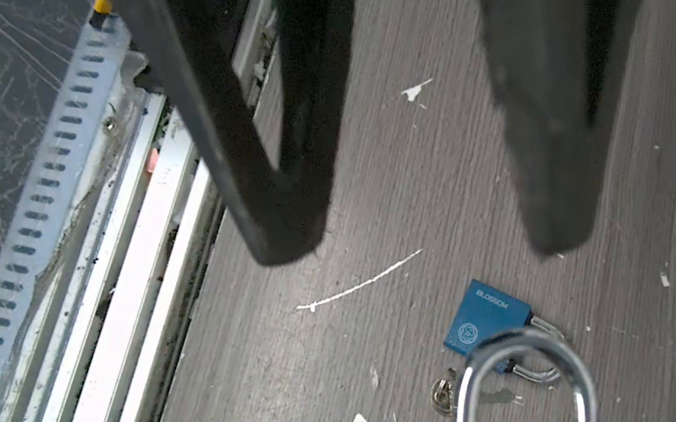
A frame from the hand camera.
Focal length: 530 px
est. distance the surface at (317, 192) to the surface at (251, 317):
218mm
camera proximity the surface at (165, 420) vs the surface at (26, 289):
the surface at (165, 420)
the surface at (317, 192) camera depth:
112mm
